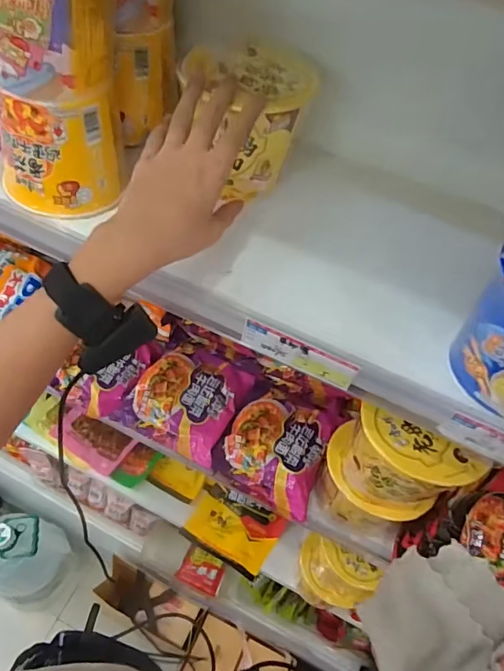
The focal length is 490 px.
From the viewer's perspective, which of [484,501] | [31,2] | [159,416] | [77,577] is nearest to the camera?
[31,2]

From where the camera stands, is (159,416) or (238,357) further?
(238,357)

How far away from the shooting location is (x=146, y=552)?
1144mm

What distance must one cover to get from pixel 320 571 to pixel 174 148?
0.668 metres

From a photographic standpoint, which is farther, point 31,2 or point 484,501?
point 484,501

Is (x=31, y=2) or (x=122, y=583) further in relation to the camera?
(x=122, y=583)

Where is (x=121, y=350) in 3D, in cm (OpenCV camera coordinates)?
(-11.4, 1.7, 40.5)

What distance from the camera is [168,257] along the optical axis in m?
0.387

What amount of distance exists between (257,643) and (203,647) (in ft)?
0.487

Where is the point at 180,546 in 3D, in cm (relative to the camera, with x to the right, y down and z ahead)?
(-18.7, 53.9, 114.2)

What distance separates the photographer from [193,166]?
0.406 metres

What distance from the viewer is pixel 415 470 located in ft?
1.577

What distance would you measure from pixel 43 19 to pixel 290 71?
0.779ft

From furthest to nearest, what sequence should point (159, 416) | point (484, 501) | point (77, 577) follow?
point (77, 577) → point (159, 416) → point (484, 501)

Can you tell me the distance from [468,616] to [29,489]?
120.9cm

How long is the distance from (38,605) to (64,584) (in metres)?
0.092

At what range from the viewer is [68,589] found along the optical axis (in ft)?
4.312

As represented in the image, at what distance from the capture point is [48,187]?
0.472 m

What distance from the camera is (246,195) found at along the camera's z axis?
1.774 feet

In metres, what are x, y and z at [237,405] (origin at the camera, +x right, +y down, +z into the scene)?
(-0.027, 0.103, 0.662)

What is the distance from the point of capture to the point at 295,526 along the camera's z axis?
2.898 feet

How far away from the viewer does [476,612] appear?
0.341 m

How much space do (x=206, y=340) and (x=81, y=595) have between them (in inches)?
43.51
